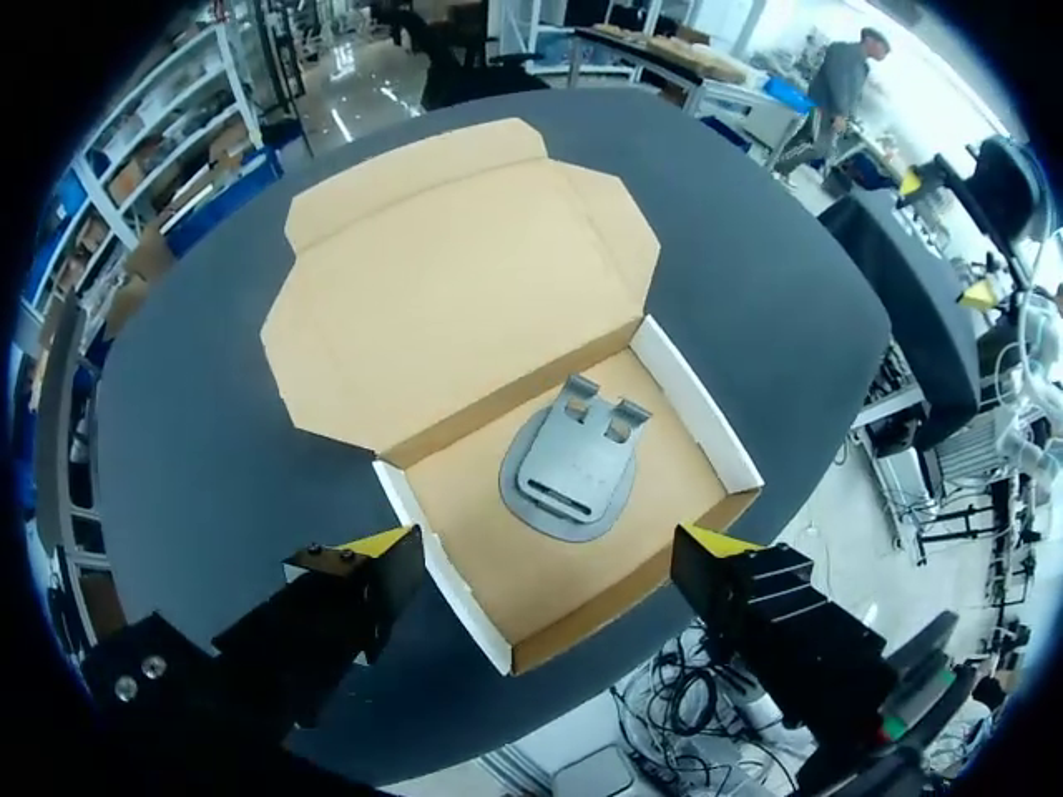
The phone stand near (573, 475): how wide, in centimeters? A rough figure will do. 9 centimeters
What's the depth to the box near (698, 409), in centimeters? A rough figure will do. 23 centimeters
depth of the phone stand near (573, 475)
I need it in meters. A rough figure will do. 0.22 meters
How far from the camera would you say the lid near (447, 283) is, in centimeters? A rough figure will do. 20 centimeters
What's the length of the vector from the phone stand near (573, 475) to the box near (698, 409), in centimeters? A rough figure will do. 10 centimeters
